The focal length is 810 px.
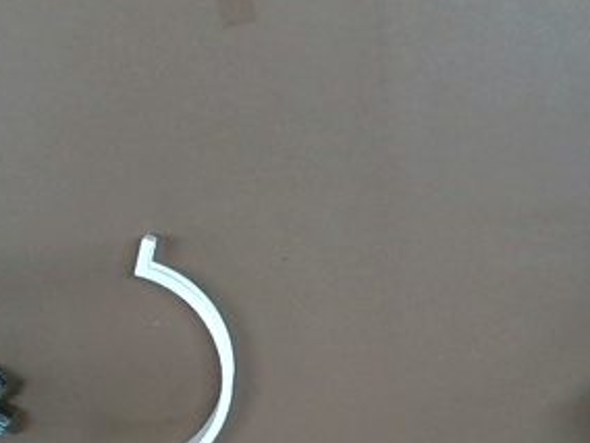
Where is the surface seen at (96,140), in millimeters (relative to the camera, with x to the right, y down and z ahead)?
(-135, -55, 539)

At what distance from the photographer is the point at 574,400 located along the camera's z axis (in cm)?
58.1

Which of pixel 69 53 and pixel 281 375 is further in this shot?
pixel 281 375

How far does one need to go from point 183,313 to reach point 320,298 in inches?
3.77

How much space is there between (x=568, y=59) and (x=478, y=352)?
209mm

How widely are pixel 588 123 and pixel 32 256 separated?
391 millimetres

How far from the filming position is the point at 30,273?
1.800ft

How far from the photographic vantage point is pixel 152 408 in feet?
1.856

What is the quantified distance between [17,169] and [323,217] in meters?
0.211

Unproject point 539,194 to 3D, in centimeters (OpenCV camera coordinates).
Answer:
(16.6, -1.8, 56.0)

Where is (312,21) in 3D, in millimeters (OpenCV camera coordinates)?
(11, -132, 537)

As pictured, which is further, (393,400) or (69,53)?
(393,400)

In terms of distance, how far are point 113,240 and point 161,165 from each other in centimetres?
6.2

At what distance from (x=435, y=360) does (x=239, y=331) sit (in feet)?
0.455

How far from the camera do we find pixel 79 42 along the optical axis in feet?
1.739

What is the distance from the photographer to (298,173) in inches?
21.64

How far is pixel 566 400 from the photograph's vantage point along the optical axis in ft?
1.907

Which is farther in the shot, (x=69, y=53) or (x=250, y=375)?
(x=250, y=375)

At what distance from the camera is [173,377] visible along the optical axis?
56.3 centimetres

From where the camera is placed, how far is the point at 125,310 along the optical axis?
1.823 ft

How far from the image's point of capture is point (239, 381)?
22.32 inches
